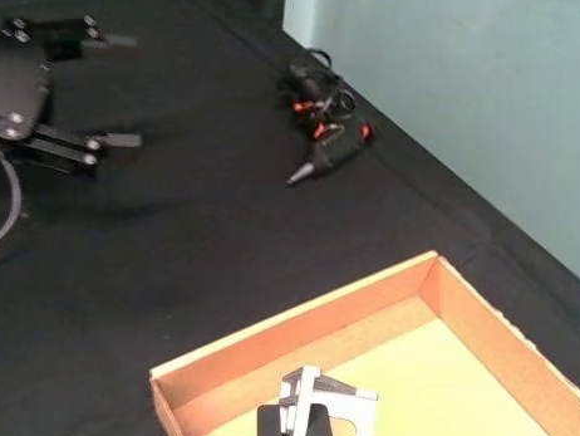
**Question:** Work out whether the spot at pixel (236,191) or the spot at pixel (187,260) is the more distant one.
Options: the spot at pixel (236,191) | the spot at pixel (187,260)
**Answer:** the spot at pixel (236,191)

**Question:** Next, the distance between the spot at pixel (187,260) and the angle iron at (340,403).
Options: 217 mm | 418 mm | 805 mm
**Answer:** 217 mm

**Question:** The spot at pixel (13,365) and the angle iron at (340,403): which of them is farther from the lens?
Options: the spot at pixel (13,365) | the angle iron at (340,403)
**Answer:** the spot at pixel (13,365)

**Question:** Less than 1000 mm from the camera: is that where the spot at pixel (462,10) is?
Options: Yes | No
**Answer:** Yes

